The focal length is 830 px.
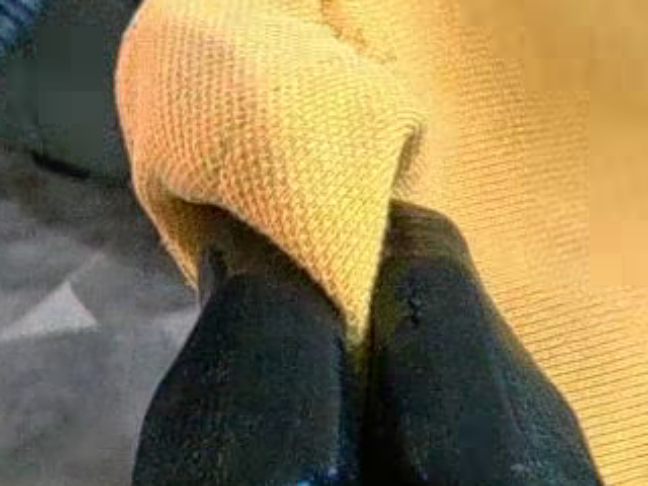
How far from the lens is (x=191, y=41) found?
0.287 feet

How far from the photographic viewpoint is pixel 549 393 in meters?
0.066

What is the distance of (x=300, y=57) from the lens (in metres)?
0.082

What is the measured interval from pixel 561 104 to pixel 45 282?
112.1 cm

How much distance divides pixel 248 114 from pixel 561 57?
0.069 metres

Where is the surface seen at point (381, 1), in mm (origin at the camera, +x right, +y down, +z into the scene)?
(8, -36, 119)

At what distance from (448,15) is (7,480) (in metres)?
0.944

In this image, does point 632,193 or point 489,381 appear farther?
point 632,193

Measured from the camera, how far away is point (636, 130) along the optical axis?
5.00 inches

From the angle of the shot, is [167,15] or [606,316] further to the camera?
[606,316]

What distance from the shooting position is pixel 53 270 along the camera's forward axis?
1.178 m

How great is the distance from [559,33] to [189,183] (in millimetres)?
71

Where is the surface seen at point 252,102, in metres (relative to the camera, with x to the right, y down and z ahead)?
(-0.007, -0.014, 0.078)

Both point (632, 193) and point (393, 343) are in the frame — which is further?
point (632, 193)

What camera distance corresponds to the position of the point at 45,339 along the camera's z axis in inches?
42.63

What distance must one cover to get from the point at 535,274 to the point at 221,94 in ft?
0.201

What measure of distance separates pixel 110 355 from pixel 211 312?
41.13 inches

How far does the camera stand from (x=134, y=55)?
9.7cm

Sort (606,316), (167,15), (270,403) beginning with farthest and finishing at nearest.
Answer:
(606,316), (167,15), (270,403)

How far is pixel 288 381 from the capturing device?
62 millimetres

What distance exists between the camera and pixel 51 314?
111.3cm

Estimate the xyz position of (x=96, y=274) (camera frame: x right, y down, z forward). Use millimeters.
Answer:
(-333, 46, 1176)

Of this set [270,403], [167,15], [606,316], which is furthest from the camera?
[606,316]
